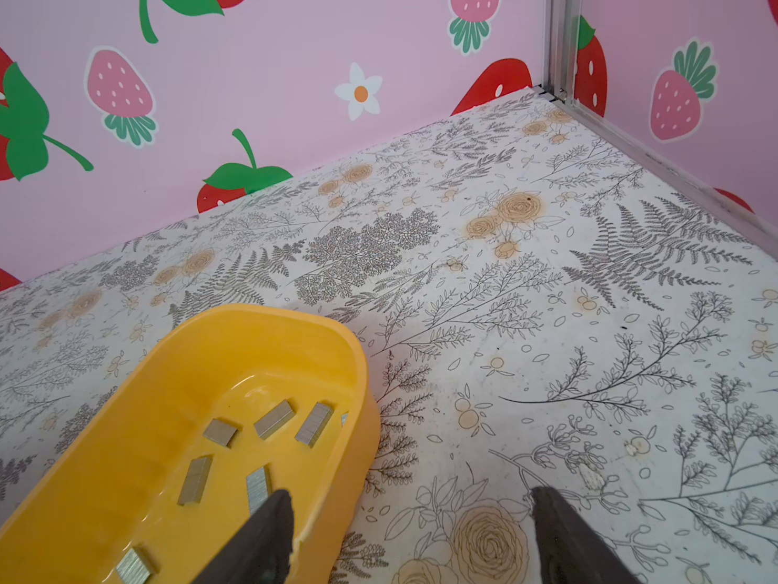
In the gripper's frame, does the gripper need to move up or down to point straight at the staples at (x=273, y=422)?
down
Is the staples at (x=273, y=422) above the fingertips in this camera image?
yes
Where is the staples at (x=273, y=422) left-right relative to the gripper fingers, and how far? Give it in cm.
9.6 centimetres left
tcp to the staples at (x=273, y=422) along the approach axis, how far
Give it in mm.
approximately 127 millimetres
